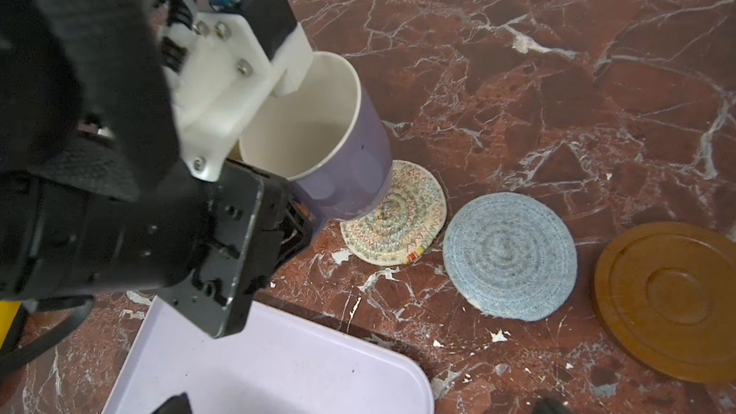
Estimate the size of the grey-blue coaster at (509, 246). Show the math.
Actual span ≈ 10.4 cm
Edge pixels: (501, 316), (519, 194)
Apparent span = √((519 − 501)² + (316 − 194)²) = 123 px
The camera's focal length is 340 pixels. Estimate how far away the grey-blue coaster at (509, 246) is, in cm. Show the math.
Depth = focal length × actual span ÷ apparent span = 340 × 10.4 ÷ 123 = 28.7 cm
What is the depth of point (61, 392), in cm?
38.1
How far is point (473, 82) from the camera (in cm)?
37.7
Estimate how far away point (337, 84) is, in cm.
23.2
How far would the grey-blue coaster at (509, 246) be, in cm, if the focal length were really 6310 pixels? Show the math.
Depth = focal length × actual span ÷ apparent span = 6310 × 10.4 ÷ 123 = 533.5 cm
